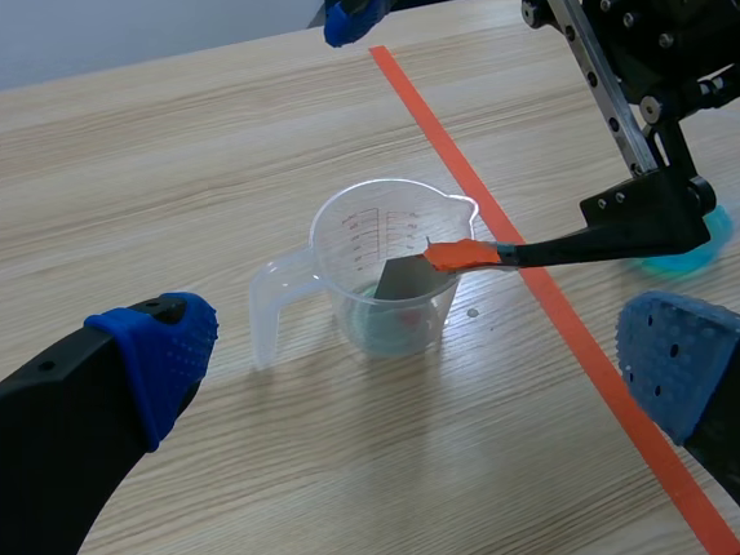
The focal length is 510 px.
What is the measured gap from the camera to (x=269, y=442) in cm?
31.5

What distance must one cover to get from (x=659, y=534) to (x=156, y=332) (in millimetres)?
305

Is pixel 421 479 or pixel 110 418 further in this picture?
pixel 421 479

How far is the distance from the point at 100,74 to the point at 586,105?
0.500 meters

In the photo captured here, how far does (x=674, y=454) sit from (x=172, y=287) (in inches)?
14.14

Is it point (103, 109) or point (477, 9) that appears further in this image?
point (477, 9)

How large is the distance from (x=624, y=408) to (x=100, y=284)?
0.382 meters

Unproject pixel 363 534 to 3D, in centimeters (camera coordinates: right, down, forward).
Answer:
(-0.4, 14.6, 28.2)

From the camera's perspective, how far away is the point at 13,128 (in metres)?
0.488

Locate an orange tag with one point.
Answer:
[460, 253]

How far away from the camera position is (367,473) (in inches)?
11.90

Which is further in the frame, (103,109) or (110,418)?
(103,109)

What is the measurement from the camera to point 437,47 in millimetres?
560

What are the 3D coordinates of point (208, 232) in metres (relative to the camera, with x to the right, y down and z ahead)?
(-0.130, -0.036, 0.413)

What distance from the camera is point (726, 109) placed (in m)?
0.493

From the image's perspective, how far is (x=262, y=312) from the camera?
12.04 inches

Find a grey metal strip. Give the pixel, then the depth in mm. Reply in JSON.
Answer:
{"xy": [406, 280], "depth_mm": 289}

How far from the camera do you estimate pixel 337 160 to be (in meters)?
0.457

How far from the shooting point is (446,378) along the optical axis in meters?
0.335
